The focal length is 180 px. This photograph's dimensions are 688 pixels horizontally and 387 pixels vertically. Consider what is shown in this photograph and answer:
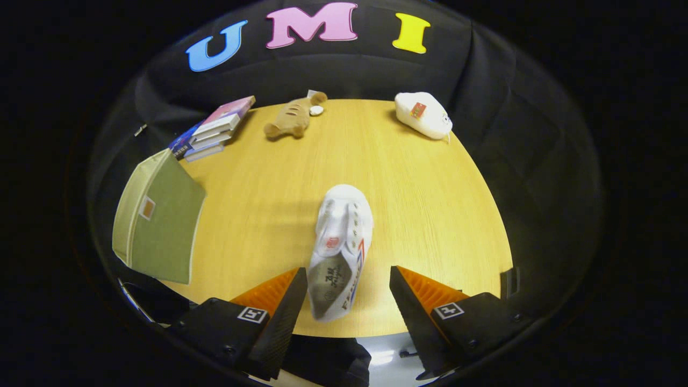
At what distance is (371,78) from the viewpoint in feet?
1.824

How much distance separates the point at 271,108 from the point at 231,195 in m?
0.462

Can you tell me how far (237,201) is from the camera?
329 mm

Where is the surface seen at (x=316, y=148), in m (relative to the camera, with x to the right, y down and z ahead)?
(-0.076, -0.144, 0.405)

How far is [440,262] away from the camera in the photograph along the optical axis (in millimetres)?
247

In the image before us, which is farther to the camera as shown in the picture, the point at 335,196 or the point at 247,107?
the point at 247,107

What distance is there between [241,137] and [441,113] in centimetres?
60.2

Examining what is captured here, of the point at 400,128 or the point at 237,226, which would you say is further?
the point at 400,128

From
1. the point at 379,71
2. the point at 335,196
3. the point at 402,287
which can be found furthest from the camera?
the point at 379,71

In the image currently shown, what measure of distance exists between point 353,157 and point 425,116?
0.219 metres

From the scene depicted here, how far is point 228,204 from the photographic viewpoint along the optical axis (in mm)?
324

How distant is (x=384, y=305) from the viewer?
0.220m

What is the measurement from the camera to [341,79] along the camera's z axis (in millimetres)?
555

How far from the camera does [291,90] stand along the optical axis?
22.59 inches

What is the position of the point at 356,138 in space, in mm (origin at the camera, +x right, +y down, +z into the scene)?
(19, -181, 422)

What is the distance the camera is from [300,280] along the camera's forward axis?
12.7 cm

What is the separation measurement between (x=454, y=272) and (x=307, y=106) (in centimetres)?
61.4

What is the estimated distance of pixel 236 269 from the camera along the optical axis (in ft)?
0.811

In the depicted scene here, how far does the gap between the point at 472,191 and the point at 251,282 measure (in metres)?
0.481

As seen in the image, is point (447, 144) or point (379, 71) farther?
point (379, 71)

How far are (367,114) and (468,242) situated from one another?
49.5 cm

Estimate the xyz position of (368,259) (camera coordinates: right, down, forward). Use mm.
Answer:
(31, 107, 260)

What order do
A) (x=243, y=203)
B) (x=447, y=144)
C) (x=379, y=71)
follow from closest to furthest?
(x=243, y=203), (x=447, y=144), (x=379, y=71)
